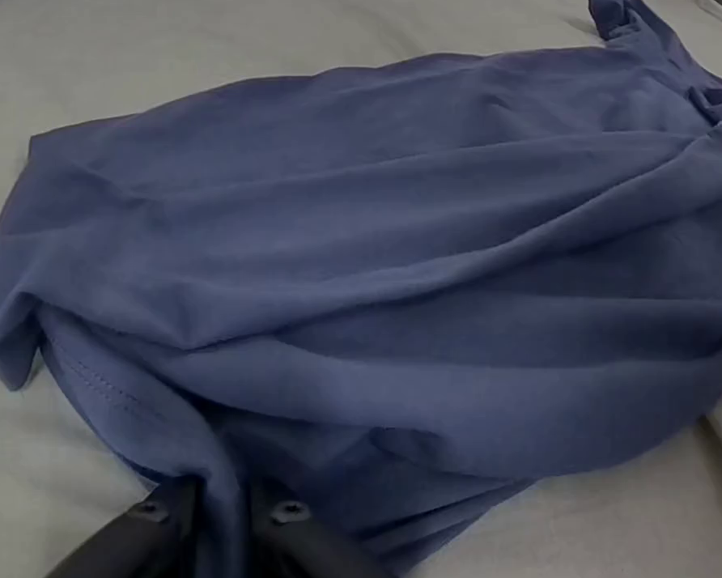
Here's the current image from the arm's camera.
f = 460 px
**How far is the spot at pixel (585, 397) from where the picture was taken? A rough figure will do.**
12 cm.

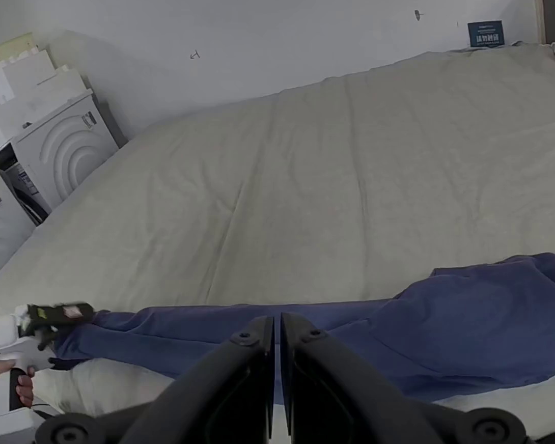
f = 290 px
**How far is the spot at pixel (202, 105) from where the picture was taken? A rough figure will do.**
129 cm.

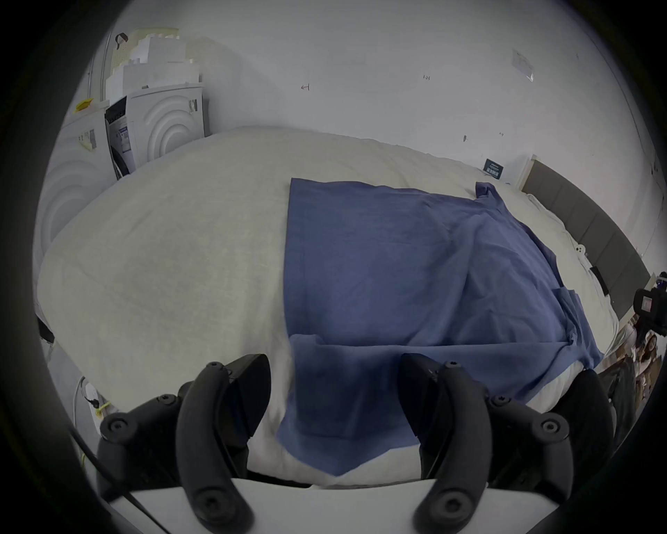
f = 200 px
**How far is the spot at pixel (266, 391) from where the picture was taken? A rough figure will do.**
10 cm.

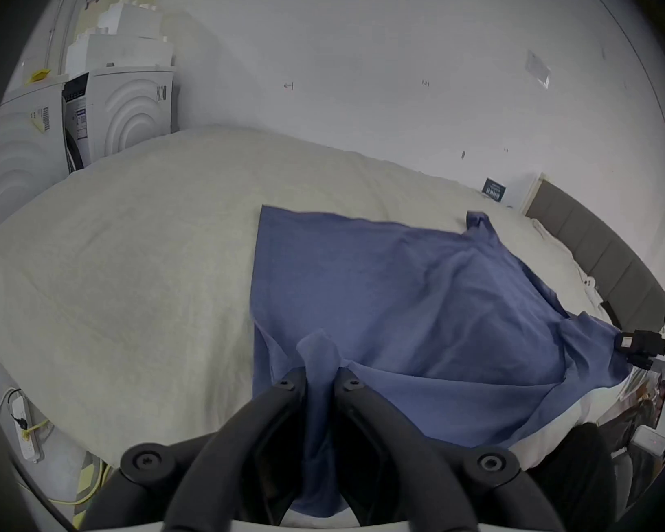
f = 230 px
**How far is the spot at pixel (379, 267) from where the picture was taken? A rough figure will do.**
31 cm.

